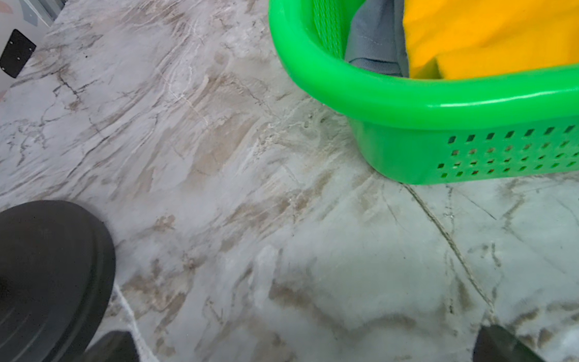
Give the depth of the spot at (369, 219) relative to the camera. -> Close to 0.187 meters.
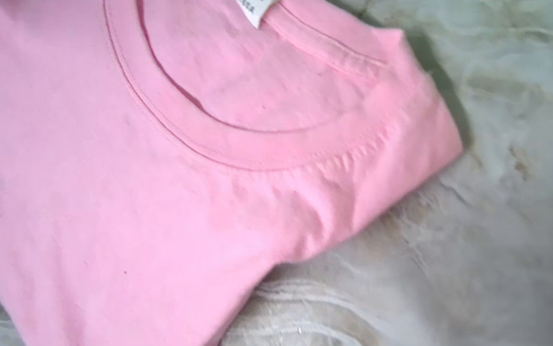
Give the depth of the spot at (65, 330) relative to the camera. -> Close to 0.236 meters.
